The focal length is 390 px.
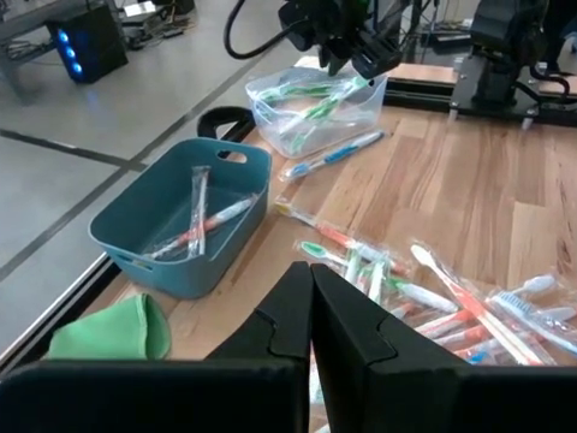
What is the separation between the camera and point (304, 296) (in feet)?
0.27

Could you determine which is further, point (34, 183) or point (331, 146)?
point (34, 183)

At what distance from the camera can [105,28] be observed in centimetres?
313.9

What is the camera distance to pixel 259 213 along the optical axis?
481 millimetres

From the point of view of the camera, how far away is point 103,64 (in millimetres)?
3229

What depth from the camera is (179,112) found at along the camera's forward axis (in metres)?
2.63

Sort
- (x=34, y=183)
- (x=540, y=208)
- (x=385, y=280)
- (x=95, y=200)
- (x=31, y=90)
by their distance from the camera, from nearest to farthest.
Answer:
(x=385, y=280)
(x=540, y=208)
(x=95, y=200)
(x=34, y=183)
(x=31, y=90)

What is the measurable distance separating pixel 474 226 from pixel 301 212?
20.8cm

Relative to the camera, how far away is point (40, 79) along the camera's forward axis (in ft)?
10.74

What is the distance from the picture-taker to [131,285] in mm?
441

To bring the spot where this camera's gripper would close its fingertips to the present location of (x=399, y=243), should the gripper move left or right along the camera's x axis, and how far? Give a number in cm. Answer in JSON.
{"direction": "right", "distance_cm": 12.3}

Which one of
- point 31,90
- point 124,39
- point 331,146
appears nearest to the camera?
point 331,146

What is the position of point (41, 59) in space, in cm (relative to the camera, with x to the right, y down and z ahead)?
(-233.5, -148.2, 356.3)

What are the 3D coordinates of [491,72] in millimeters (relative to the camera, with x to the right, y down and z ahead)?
(310, -220, 606)

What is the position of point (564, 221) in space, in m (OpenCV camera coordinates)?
(0.320, 0.006, 0.461)

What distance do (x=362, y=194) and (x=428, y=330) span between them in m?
0.21

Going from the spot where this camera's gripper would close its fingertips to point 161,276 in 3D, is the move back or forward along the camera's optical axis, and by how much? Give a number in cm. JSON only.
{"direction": "forward", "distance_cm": 27.6}

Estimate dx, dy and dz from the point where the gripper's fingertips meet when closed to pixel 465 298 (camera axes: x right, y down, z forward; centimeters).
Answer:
(16.3, 5.9, 26.5)

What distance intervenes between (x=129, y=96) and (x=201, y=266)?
292.6 centimetres

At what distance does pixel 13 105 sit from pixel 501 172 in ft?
11.64

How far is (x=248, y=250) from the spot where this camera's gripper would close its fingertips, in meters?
0.36

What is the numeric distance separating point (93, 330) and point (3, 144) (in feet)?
9.20

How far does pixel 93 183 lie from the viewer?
2092 millimetres

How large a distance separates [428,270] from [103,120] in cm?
273.5

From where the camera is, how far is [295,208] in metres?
0.51

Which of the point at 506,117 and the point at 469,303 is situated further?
the point at 506,117

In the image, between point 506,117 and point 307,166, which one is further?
point 506,117
